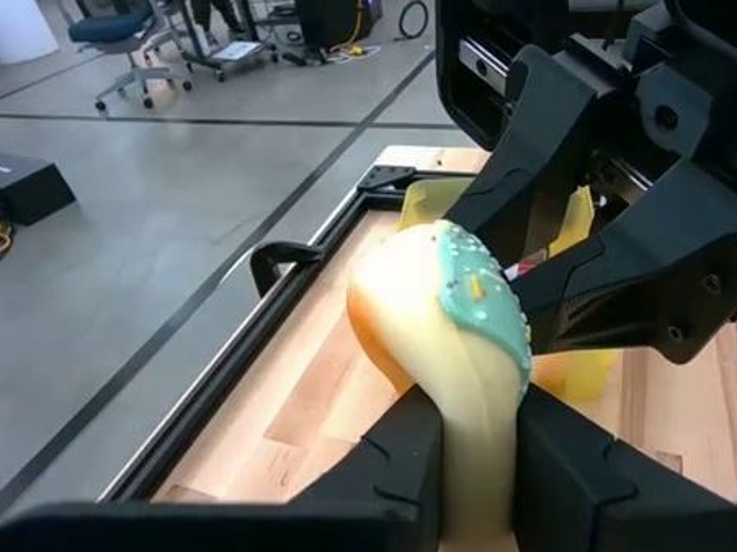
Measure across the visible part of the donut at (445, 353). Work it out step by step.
Actual size ≈ 5.3 cm
Edges: (407, 230), (511, 517)
Size in the image = √((511 - 407)² + (517 - 230)²) = 305 px
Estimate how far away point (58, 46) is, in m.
5.04
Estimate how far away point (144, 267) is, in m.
2.22
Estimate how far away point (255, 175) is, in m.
2.77
